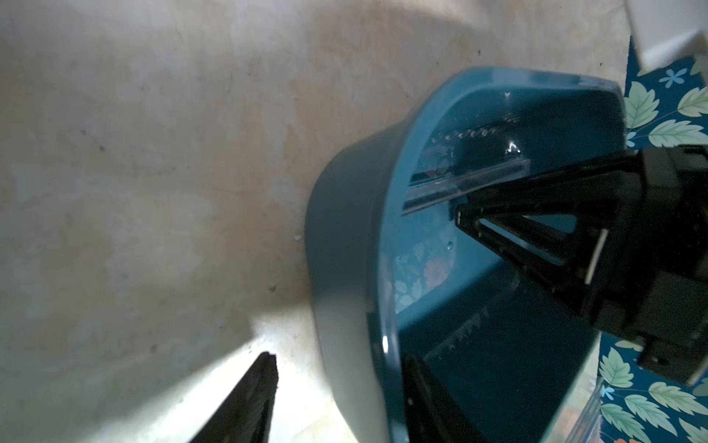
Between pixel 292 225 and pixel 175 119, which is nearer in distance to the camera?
pixel 175 119

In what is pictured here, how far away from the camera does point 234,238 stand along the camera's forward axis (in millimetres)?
99

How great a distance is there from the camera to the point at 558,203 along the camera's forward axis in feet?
0.373

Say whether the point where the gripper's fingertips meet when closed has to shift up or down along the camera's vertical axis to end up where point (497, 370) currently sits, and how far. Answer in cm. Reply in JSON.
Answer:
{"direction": "down", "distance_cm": 3.5}

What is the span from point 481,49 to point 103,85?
0.729 feet

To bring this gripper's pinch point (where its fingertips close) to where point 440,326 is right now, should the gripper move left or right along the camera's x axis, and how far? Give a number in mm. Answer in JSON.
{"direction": "right", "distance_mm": 67}

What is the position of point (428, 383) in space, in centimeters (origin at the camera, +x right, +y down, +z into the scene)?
(2.6, 4.5, 7.4)

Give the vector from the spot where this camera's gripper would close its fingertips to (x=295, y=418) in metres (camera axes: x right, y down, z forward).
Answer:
(-0.023, 0.041, 0.028)

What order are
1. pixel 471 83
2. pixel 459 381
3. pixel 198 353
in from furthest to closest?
pixel 459 381, pixel 198 353, pixel 471 83

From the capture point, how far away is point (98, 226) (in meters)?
0.077

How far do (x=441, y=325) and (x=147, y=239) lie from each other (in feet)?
0.556

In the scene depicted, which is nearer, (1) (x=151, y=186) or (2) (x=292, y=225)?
(1) (x=151, y=186)

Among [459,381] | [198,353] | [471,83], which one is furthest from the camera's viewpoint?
[459,381]

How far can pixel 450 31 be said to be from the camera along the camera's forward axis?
161 mm

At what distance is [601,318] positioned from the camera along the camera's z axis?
97mm

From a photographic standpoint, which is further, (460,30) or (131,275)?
(460,30)

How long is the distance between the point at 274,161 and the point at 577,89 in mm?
152

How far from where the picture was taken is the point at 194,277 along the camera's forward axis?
9.3 centimetres

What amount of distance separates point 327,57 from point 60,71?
3.58 inches

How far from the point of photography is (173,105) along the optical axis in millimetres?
84

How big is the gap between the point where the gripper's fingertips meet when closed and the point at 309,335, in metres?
0.032

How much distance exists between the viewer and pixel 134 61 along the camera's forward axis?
0.078 metres

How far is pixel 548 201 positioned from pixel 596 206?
18mm

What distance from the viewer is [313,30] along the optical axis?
4.30 inches

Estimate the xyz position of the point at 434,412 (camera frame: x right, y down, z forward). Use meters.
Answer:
(0.024, 0.047, 0.065)

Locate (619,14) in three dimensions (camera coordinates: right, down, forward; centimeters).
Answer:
(43.7, -30.5, 38.8)

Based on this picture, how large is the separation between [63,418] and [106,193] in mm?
67
